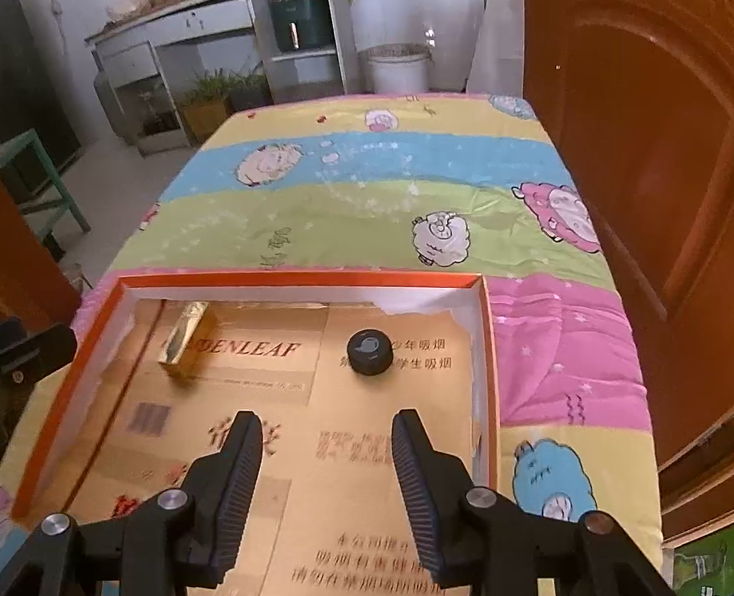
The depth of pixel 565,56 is 64.6 cm.
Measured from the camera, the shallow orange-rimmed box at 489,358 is 22.9 cm away.
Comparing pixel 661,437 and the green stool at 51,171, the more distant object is the green stool at 51,171.
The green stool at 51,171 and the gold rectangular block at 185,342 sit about 155.0 cm from each other.
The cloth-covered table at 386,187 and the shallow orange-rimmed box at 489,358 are 23.3 cm apart.
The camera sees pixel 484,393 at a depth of 22.5 cm.
